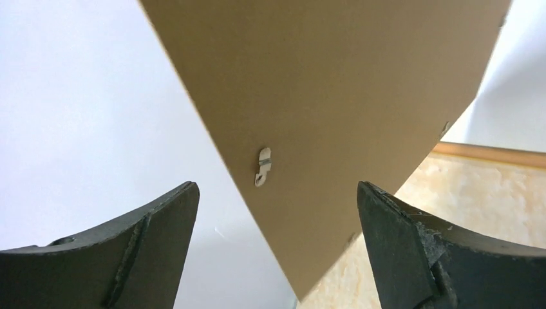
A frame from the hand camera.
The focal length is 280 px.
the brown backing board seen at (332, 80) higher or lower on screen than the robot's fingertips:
higher
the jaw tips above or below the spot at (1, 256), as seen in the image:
above
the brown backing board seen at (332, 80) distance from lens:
162 mm
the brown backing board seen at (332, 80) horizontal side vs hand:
right
